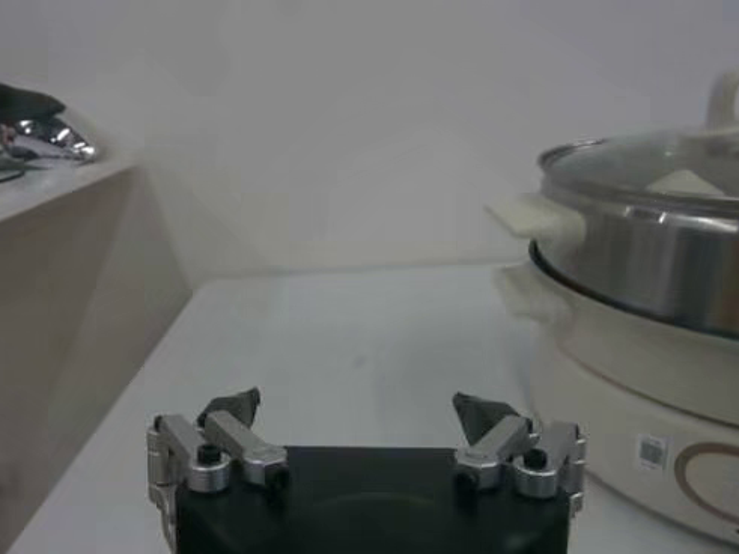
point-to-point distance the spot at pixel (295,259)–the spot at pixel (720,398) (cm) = 59.9
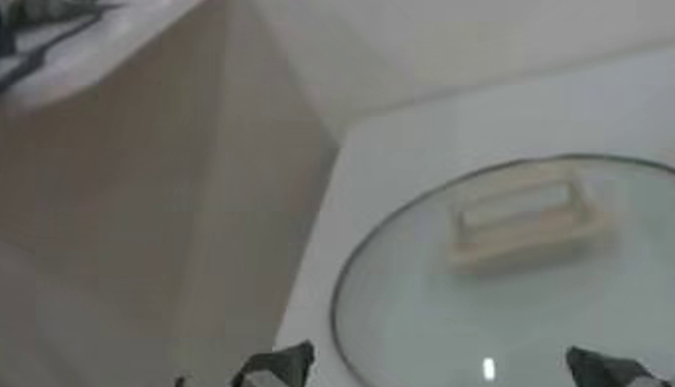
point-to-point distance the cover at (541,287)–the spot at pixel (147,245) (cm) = 65.0
